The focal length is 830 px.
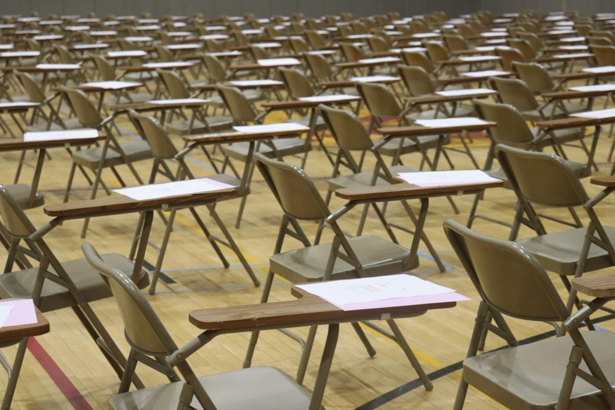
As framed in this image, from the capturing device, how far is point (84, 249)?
2525mm

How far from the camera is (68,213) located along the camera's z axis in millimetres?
3195

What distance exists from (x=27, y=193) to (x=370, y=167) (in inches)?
141

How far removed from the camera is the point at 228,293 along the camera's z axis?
4766 millimetres

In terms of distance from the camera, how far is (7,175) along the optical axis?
7742 millimetres

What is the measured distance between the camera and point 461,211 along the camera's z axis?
21.0 feet

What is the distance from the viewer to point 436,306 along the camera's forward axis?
7.39 ft

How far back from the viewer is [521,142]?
5527 millimetres

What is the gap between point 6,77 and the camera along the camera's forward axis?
361 inches

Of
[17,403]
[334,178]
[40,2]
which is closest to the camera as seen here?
[17,403]

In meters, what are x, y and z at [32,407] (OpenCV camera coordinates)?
(-1.14, 0.84, 3.43)

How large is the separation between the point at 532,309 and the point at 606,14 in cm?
1853

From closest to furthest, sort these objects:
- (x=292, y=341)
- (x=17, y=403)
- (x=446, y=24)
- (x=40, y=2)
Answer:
(x=17, y=403) → (x=292, y=341) → (x=446, y=24) → (x=40, y=2)

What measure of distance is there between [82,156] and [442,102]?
10.0 feet

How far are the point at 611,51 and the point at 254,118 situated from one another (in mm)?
4918

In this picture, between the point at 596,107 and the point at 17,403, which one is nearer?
the point at 17,403

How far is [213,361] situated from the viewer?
386 centimetres

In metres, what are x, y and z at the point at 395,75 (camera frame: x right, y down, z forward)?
(1.14, -1.67, 10.77)

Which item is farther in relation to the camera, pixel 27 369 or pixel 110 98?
pixel 110 98

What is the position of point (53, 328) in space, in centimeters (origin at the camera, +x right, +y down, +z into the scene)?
(-132, 64, 432)

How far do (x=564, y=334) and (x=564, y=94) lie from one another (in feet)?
11.6

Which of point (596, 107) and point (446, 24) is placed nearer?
point (596, 107)

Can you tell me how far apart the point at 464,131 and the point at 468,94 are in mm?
1688
